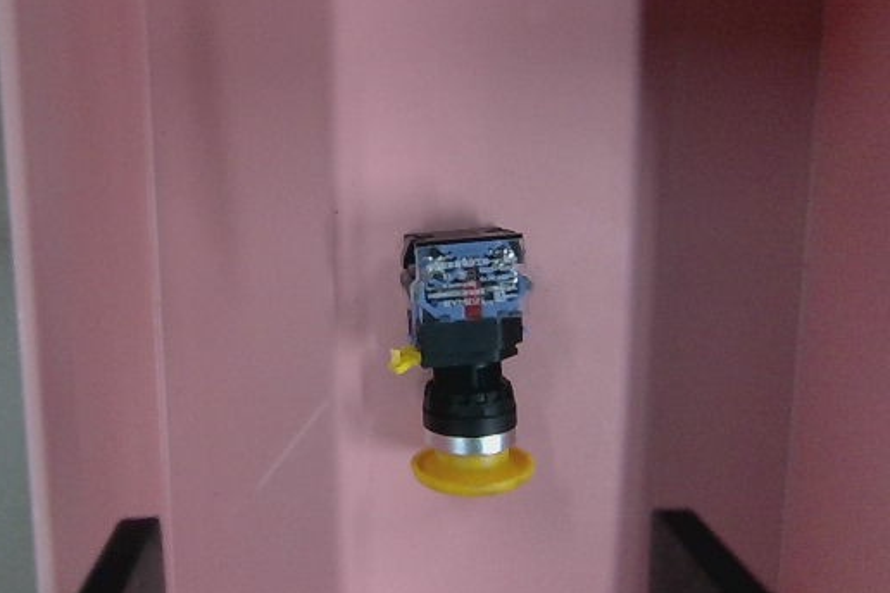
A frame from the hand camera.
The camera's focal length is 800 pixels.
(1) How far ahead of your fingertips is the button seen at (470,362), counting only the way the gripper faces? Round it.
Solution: 3 in
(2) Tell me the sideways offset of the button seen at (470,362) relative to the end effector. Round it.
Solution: 1 in right
